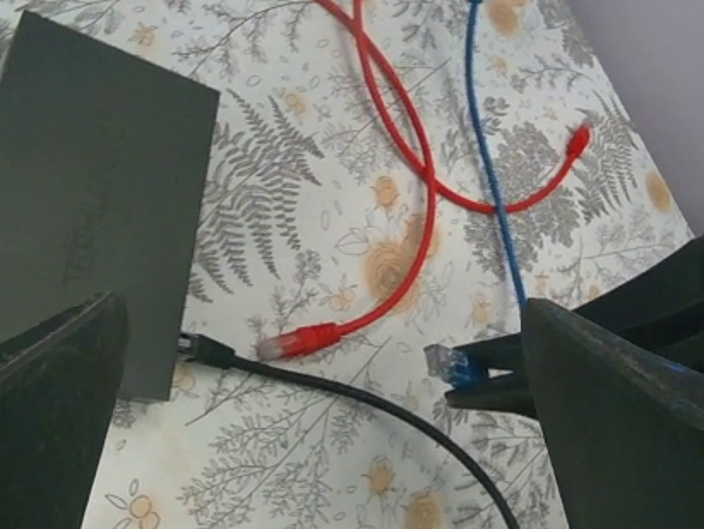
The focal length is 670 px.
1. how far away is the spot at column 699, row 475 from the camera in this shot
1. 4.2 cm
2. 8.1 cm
2.
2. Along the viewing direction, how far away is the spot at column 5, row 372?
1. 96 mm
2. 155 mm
1.
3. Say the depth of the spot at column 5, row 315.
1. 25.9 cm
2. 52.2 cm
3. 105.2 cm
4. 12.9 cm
1.
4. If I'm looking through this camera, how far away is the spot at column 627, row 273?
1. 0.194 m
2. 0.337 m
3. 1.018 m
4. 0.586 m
4.
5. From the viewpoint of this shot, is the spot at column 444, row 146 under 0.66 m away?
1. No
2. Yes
2.
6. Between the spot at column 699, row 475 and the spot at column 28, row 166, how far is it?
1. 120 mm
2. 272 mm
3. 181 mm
2.
